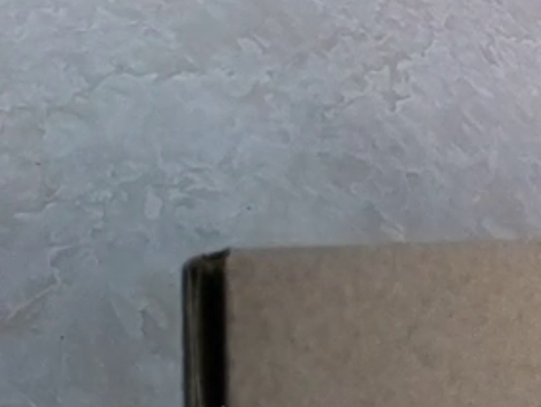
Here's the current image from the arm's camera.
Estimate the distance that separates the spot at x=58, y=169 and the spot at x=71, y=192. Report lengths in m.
about 0.014 metres

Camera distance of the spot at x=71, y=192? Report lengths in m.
about 0.294 metres

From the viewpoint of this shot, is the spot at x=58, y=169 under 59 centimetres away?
yes

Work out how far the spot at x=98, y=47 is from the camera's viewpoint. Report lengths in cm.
about 35.7 centimetres

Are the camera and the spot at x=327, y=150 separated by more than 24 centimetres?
yes

